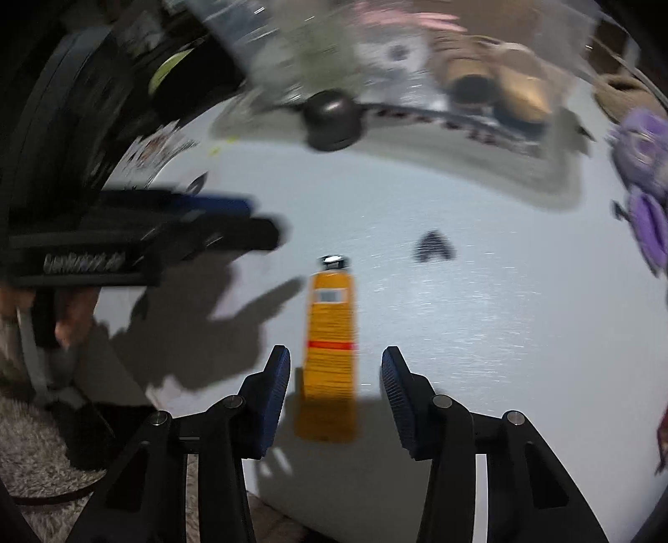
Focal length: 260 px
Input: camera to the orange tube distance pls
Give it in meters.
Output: 0.154 m
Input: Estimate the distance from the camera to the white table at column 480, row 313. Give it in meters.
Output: 0.139 m
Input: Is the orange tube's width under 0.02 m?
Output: no
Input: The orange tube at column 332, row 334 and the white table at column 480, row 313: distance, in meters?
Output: 0.092 m
